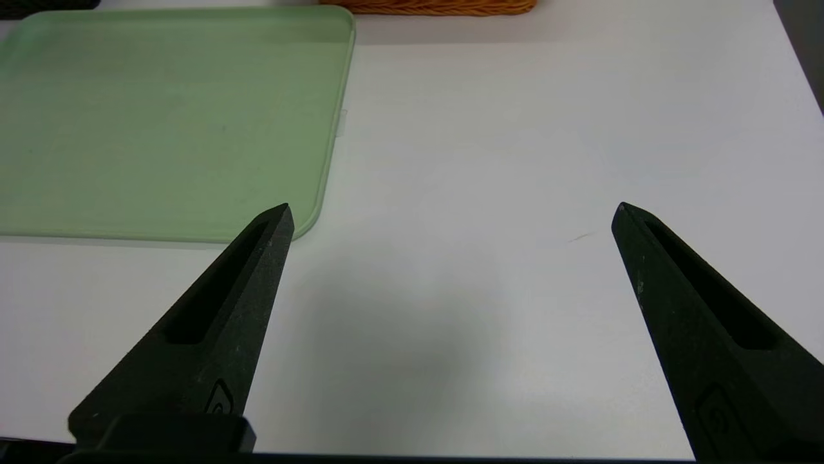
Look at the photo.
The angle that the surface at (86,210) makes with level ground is 0°.
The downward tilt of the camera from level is 64°.
